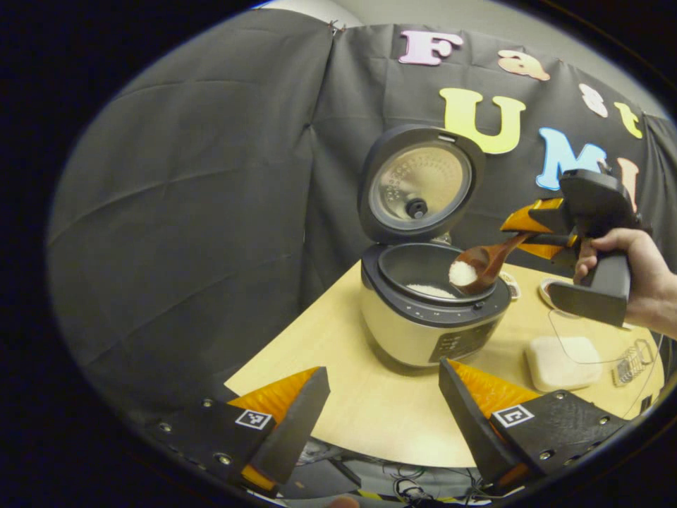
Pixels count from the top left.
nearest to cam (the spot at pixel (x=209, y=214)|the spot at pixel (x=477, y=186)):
the spot at pixel (x=477, y=186)
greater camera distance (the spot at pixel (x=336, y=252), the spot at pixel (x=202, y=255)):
the spot at pixel (x=336, y=252)
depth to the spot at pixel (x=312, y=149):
900 mm
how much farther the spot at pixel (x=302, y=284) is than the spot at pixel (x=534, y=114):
663 mm
